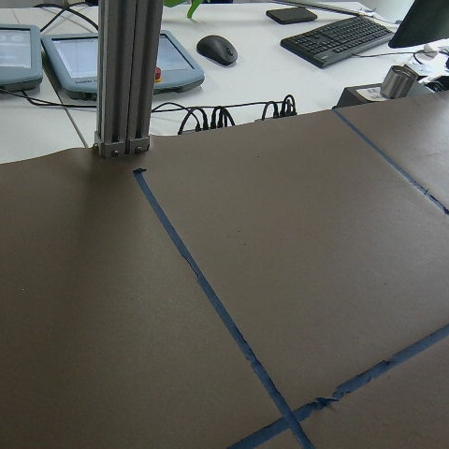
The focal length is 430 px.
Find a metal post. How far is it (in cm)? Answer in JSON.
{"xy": [124, 75], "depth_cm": 49.1}
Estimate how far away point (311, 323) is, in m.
0.45
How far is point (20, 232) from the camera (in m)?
0.46
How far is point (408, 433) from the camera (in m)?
0.39
